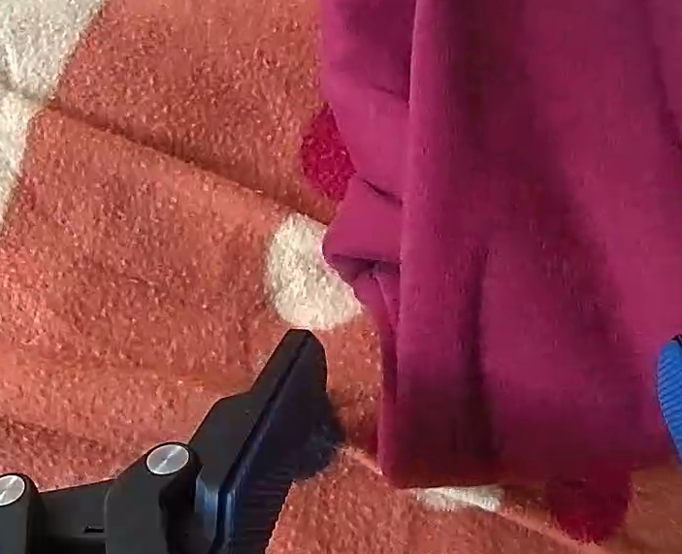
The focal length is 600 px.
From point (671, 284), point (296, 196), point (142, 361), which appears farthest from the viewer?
point (296, 196)

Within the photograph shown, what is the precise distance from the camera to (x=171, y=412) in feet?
0.462

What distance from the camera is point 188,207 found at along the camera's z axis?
15.8 cm

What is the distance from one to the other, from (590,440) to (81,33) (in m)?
0.180

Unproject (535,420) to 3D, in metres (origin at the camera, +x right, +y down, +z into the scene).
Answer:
(0.042, 0.033, 0.125)

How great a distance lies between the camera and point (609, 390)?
0.402 feet

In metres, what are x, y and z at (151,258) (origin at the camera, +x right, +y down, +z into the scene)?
(-0.050, -0.004, 0.152)

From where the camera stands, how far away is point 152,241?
0.154 meters

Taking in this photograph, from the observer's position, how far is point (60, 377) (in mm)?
139

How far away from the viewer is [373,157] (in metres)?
0.152

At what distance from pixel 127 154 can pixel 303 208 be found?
5.2cm

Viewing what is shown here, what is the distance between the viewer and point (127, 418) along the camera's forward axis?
0.455 feet

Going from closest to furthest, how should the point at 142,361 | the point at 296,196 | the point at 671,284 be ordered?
1. the point at 671,284
2. the point at 142,361
3. the point at 296,196

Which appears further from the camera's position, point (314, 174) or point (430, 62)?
point (314, 174)

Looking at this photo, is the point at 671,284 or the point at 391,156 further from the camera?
the point at 391,156

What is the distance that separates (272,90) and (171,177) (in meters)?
0.040

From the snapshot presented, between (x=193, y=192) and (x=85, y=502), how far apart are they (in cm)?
9.5

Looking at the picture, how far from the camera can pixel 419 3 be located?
0.137 m

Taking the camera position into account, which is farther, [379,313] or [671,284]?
[379,313]

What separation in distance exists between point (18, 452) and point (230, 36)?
0.435 ft

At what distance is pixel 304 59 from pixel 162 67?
4.4 cm

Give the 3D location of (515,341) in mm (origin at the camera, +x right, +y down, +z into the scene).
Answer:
(38, 14, 126)

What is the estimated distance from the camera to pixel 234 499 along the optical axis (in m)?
0.079
